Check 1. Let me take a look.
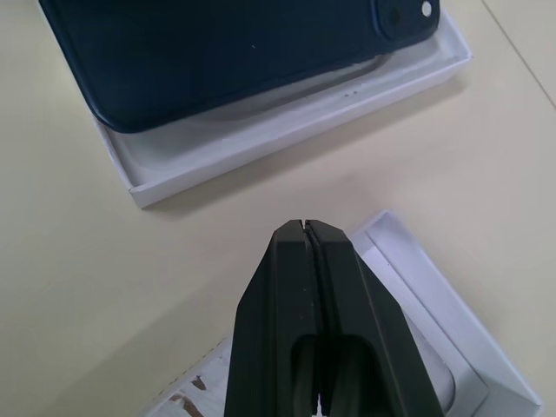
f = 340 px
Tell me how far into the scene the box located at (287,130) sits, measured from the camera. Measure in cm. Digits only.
14
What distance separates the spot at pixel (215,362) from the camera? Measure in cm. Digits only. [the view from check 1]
12
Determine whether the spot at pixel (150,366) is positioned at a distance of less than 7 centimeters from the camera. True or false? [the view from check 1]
false
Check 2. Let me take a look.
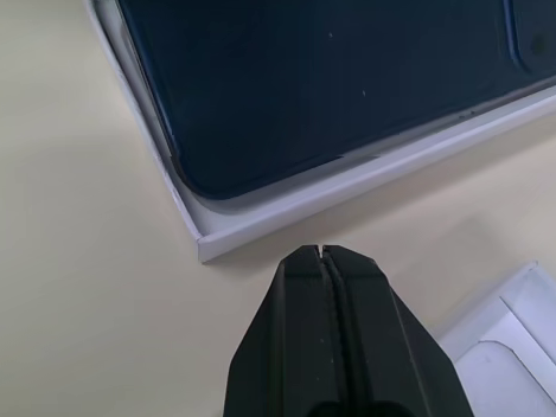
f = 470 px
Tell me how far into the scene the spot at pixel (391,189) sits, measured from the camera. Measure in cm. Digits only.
16
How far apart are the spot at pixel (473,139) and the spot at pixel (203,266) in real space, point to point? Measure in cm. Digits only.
10
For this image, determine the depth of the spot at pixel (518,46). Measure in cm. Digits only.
17
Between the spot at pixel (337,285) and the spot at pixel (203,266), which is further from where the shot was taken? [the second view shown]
spot at pixel (203,266)
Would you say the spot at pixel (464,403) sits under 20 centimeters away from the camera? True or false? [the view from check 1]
true
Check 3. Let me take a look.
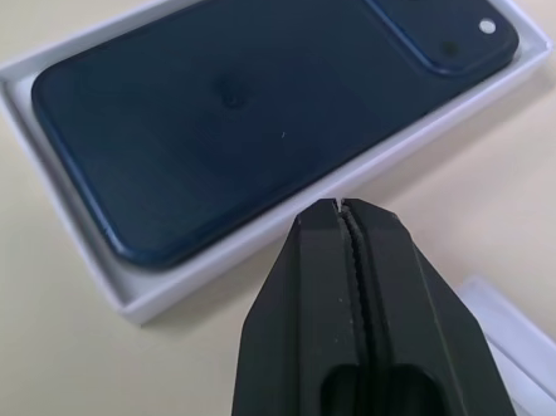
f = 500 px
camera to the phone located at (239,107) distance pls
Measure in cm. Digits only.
16
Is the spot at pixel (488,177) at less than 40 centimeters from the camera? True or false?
true
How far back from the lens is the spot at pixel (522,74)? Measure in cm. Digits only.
18
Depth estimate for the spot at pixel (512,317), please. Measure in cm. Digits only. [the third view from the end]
15
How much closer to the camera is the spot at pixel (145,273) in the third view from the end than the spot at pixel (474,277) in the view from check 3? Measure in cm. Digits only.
3
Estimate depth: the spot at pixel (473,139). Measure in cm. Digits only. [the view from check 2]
16
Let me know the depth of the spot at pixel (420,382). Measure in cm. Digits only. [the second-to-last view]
6
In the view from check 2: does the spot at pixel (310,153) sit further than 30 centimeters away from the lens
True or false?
false
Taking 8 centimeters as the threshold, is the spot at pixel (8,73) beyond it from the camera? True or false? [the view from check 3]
true
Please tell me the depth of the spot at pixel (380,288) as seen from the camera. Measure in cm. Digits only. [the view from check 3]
7
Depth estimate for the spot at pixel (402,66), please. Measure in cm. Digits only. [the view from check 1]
17
